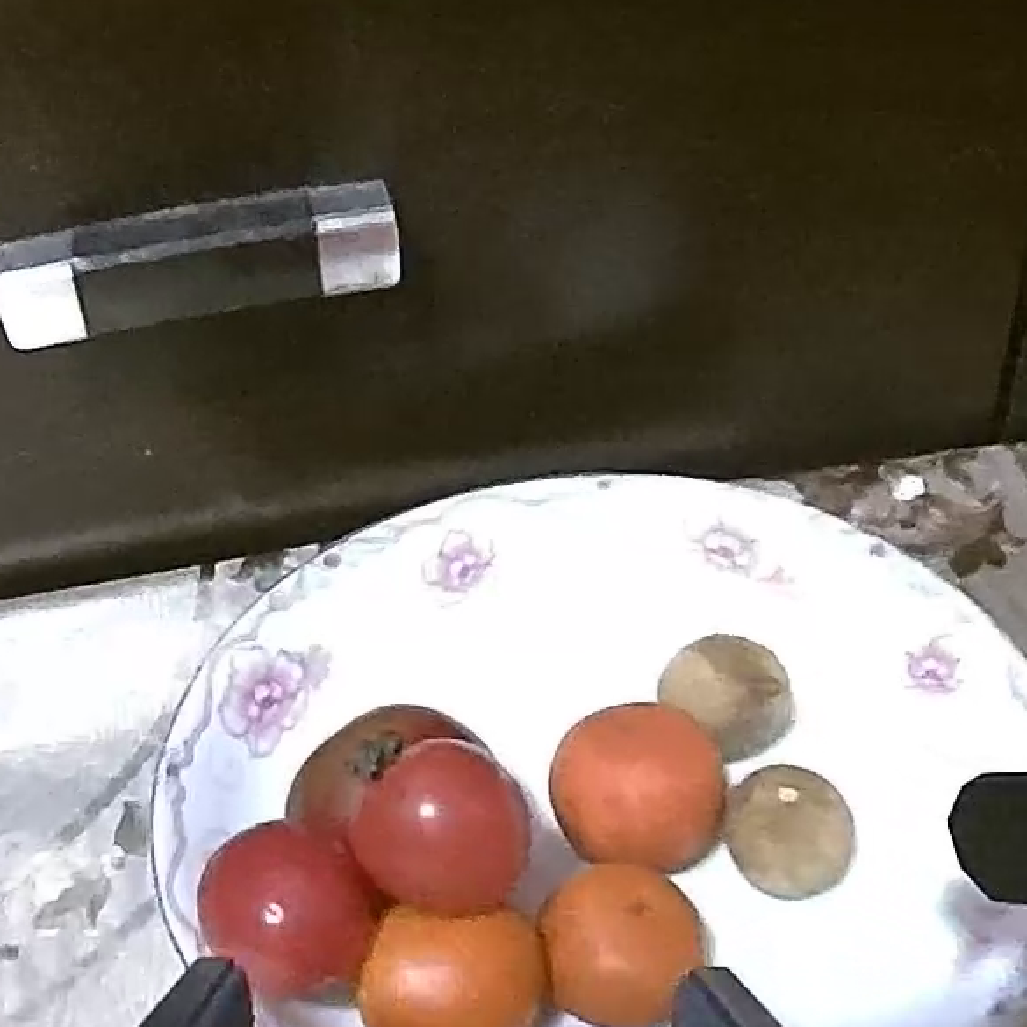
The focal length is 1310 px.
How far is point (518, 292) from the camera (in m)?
0.31
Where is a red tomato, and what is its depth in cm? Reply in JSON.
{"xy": [446, 820], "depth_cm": 21.4}
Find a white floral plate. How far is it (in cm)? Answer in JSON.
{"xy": [515, 606], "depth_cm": 31.1}
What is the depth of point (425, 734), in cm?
24.4
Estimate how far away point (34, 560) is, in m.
0.33
